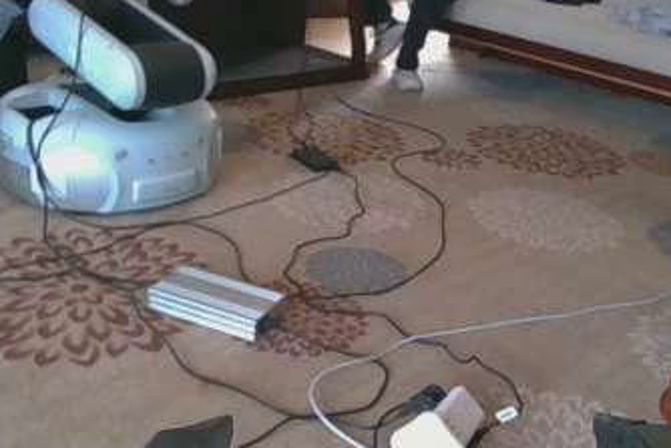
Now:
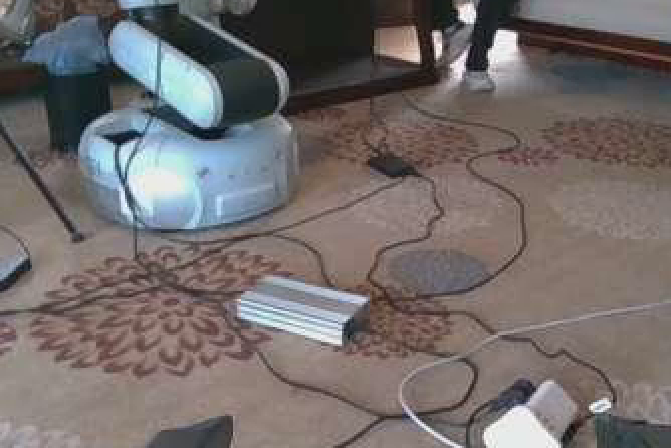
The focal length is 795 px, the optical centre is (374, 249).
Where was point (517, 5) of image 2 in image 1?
[450, 7]
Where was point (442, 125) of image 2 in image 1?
[369, 122]
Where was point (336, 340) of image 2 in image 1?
[249, 336]
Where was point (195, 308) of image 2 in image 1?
[105, 295]
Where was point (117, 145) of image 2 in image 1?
[31, 120]
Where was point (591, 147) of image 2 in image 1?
[513, 154]
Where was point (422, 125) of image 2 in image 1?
[349, 120]
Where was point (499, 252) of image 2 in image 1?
[417, 254]
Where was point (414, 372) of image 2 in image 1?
[326, 372]
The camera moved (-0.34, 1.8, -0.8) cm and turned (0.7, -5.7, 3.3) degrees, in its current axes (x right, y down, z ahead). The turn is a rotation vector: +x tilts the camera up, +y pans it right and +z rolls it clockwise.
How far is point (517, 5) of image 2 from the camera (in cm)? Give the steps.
Match in image 1: (450, 7)
Lens distortion: small
With the camera's turn undone = (450, 7) rotated by (-0.7, 5.7, -3.3) degrees = (516, 8)
Parallax in y = 8 − 5 = 3 px, too small to triangulate
Depth ≈ 354.0 cm
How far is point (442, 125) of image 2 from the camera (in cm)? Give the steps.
Match in image 1: (369, 122)
Lens distortion: small
With the camera's turn undone = (369, 122) rotated by (-0.7, 5.7, -3.3) degrees = (441, 130)
Parallax in y = 130 − 125 = 5 px, too small to triangulate
Depth ≈ 297.4 cm
